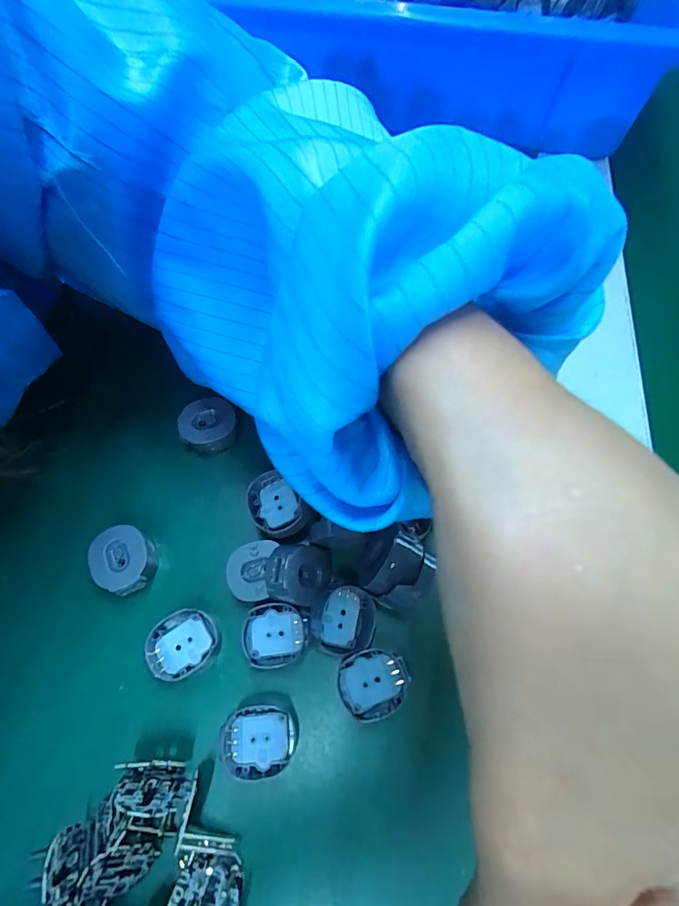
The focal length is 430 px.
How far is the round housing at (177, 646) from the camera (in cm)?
18.7
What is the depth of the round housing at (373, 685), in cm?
18.1
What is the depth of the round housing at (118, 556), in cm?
19.7
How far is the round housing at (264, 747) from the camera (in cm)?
17.4
